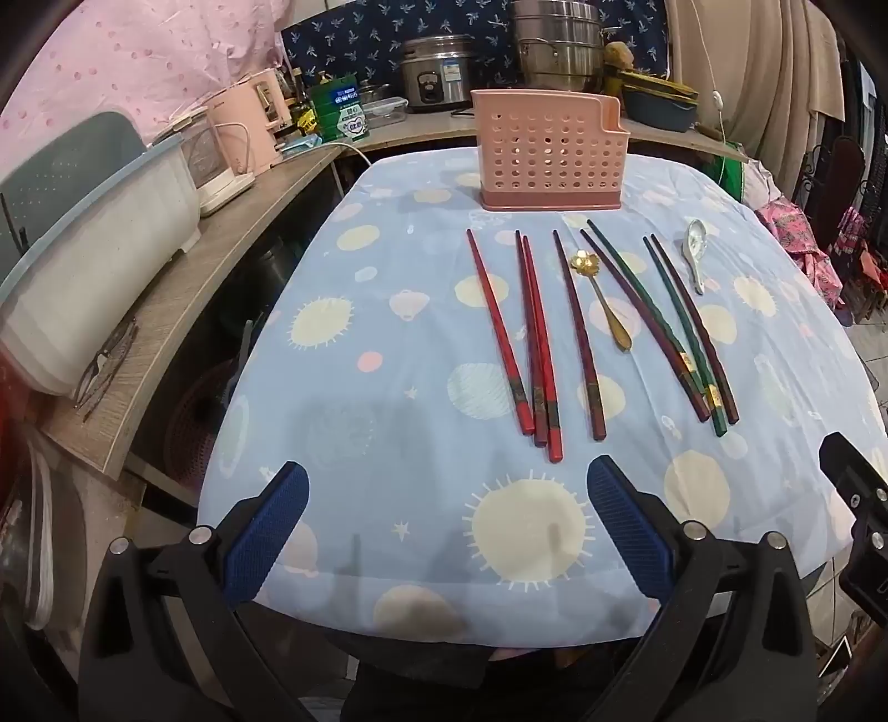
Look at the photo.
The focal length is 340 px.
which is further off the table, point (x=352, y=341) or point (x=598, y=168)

Point (x=598, y=168).

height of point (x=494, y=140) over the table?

87 millimeters.

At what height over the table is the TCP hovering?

68 millimeters.

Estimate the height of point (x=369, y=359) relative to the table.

0 millimeters.

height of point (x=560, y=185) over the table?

28 millimeters.

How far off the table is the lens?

191 millimeters.

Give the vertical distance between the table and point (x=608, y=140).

88 millimeters.

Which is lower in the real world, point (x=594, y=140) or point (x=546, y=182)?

Point (x=546, y=182).

